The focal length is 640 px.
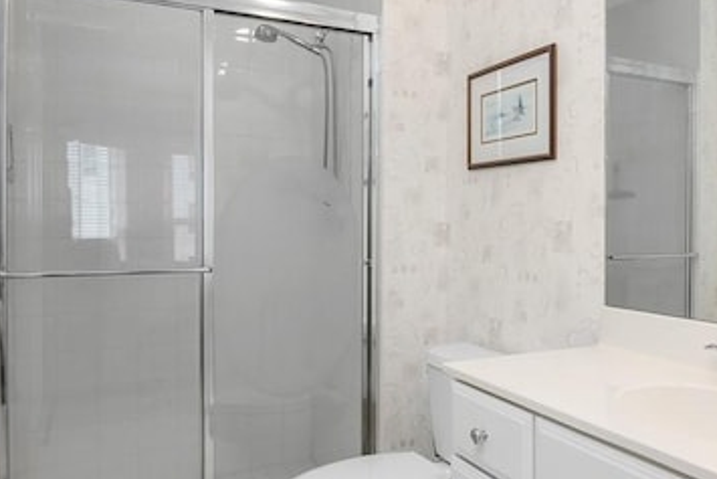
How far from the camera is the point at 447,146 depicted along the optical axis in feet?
8.04

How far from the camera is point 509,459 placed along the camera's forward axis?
123cm

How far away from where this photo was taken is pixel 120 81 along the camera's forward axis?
2257 millimetres

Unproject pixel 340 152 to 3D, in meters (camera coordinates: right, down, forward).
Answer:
(-0.06, -0.33, 2.46)

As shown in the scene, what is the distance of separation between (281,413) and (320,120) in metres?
1.11

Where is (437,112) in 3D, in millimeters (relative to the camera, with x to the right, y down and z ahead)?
(309, -488, 2443)

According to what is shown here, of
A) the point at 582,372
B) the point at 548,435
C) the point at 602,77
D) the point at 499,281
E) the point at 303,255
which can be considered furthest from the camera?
the point at 303,255

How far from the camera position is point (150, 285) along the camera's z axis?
2.30 metres

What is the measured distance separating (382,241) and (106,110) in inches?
39.5

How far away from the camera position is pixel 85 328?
90.0 inches

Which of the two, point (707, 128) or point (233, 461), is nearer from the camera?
point (707, 128)

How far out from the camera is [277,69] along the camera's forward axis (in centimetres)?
241

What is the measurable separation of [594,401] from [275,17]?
1806 millimetres

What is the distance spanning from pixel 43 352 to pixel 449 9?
5.98 ft

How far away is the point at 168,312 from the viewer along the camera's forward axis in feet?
7.65

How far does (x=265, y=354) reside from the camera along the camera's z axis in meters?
2.46

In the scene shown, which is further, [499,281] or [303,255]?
[303,255]

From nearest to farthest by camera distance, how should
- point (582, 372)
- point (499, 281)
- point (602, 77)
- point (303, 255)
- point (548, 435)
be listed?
point (548, 435)
point (582, 372)
point (602, 77)
point (499, 281)
point (303, 255)

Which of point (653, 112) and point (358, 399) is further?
point (358, 399)

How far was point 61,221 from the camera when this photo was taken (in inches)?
86.8

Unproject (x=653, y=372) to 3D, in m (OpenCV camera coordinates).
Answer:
(0.66, 0.30, 1.36)

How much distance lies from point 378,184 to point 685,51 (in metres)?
1.21

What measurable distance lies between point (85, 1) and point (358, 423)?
1695 millimetres
